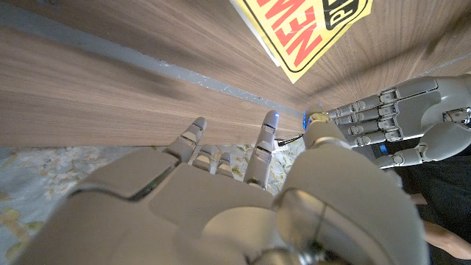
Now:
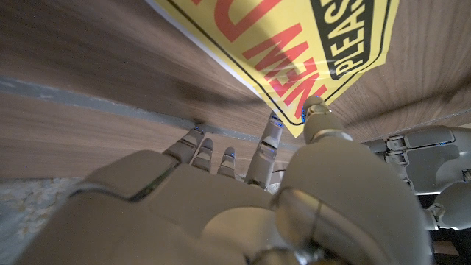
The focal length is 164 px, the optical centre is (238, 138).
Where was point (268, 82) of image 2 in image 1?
[274, 31]
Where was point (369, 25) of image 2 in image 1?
out of view
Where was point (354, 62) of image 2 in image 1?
[345, 12]
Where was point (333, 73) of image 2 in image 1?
[327, 24]
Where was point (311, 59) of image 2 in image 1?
[311, 8]
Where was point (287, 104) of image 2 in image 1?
[288, 53]
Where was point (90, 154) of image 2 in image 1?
[106, 116]
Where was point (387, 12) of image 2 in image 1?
out of view
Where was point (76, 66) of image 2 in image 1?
[118, 11]
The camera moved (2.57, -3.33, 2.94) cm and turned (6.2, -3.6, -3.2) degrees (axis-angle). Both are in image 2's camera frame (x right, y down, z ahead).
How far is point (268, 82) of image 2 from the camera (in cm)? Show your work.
In image 1: (274, 31)
Lens distortion: small, but non-square pixels can throw off triangulation
Depth by eye: about 14.2 cm
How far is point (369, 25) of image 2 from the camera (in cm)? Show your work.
In image 1: out of view, so can't triangulate
Depth by eye: about 10.9 cm
